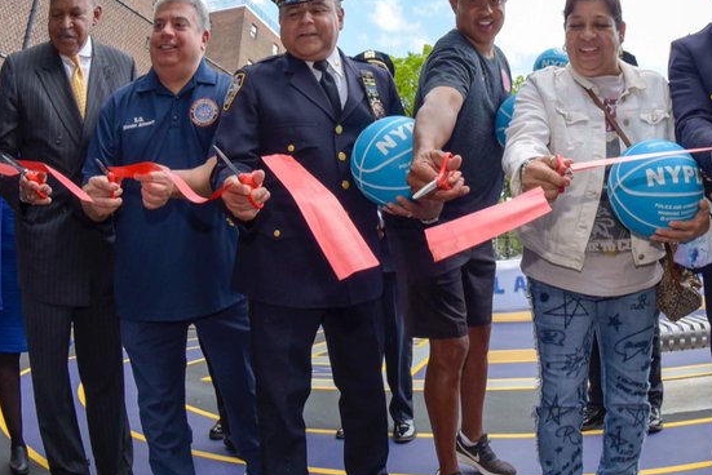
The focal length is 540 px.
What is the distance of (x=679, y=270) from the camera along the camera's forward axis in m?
1.94

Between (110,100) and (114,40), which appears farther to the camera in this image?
(114,40)

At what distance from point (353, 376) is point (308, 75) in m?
1.27

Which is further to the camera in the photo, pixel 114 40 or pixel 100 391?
pixel 114 40

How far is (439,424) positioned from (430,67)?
165 centimetres

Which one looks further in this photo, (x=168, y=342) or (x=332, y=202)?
(x=168, y=342)

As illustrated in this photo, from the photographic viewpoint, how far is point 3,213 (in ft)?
11.6

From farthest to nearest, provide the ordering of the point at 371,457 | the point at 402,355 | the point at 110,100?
the point at 402,355 > the point at 110,100 > the point at 371,457

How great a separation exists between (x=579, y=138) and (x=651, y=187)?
1.36ft

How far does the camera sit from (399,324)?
12.5 ft

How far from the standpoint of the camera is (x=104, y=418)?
2921 mm

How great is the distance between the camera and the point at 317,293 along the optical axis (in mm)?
2245

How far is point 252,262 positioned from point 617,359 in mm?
1486

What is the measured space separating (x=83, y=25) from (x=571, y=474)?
2950 millimetres

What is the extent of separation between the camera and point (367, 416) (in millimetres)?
2384

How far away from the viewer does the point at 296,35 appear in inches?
91.4

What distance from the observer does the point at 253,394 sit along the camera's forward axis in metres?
2.91

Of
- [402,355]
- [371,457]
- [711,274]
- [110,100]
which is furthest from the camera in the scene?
[402,355]

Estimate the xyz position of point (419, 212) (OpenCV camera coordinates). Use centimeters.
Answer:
(26, -10, 199)

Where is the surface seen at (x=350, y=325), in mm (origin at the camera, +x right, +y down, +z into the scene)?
(25, 351, 2339)

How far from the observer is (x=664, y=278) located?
1969 millimetres

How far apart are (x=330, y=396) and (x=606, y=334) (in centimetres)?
329

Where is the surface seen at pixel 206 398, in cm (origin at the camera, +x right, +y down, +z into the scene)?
(-111, 130, 506)
